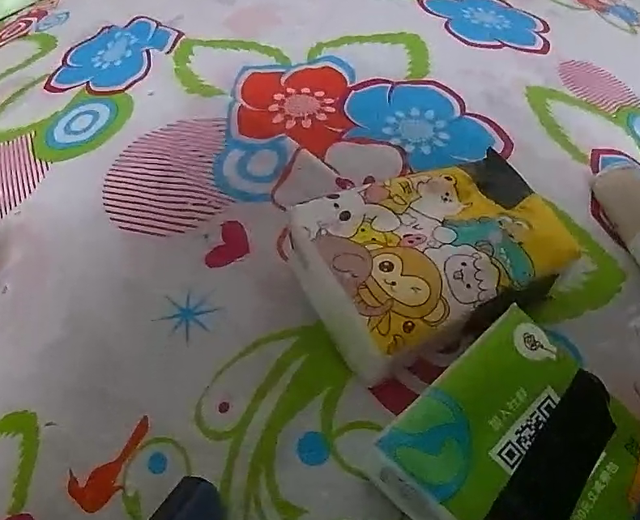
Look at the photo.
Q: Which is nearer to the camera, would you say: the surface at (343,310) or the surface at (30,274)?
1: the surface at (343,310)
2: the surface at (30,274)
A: 1: the surface at (343,310)
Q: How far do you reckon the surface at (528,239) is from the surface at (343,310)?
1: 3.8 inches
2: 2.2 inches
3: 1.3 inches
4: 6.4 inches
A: 2: 2.2 inches
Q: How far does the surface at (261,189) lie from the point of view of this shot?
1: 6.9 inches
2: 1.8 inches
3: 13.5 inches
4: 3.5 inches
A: 1: 6.9 inches
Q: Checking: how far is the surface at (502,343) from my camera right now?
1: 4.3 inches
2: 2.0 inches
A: 1: 4.3 inches
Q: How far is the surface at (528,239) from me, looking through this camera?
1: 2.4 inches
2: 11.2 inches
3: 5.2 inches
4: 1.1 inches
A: 3: 5.2 inches
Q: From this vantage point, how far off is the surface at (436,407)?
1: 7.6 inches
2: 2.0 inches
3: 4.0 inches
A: 3: 4.0 inches
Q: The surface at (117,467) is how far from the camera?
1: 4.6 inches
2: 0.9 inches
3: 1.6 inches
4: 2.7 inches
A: 1: 4.6 inches
